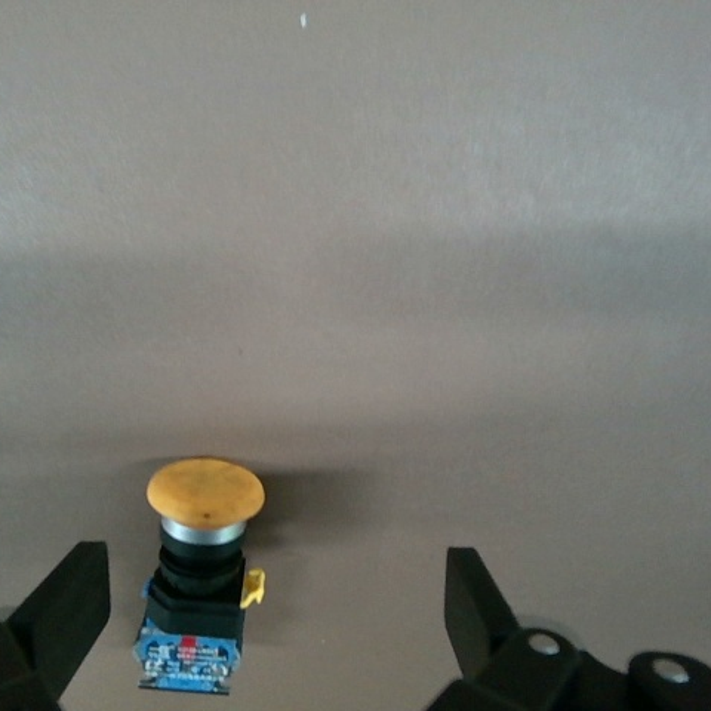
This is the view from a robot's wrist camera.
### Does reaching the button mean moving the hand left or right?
left

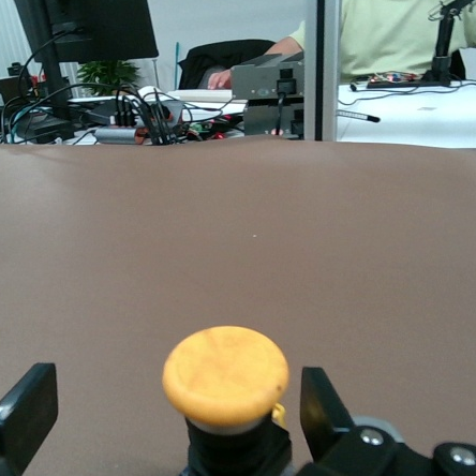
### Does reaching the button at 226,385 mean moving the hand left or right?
right

